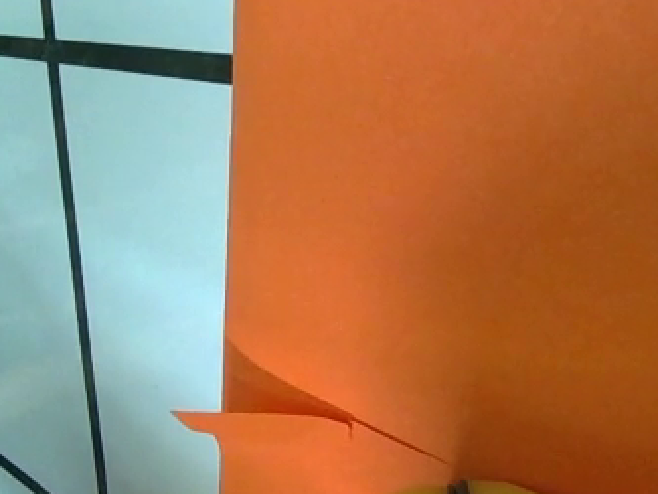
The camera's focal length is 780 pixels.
The distance from the surface at x=299, y=299 to the surface at x=267, y=246 is 0.9 cm.
The camera sees the surface at x=267, y=246 at a depth of 10.9 cm.
The scene depth at the surface at x=581, y=85 is 7.0 cm.
The depth of the surface at x=540, y=402 is 8.1 cm.
Of the surface at x=299, y=299 and the surface at x=613, y=346, the more remote from the camera is the surface at x=299, y=299.
The camera sees the surface at x=192, y=455 at a depth of 13.8 cm.
Along the camera's viewing axis, the surface at x=336, y=48 is 9.1 cm out.
